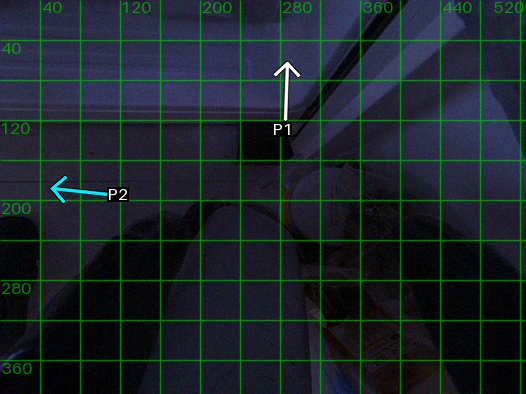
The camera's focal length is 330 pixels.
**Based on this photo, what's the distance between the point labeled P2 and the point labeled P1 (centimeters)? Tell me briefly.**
~36.9cm

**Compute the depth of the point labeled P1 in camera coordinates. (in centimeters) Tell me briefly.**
I'd estimate 40.4cm.

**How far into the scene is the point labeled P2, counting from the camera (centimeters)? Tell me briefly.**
About 47.5cm from the camera.

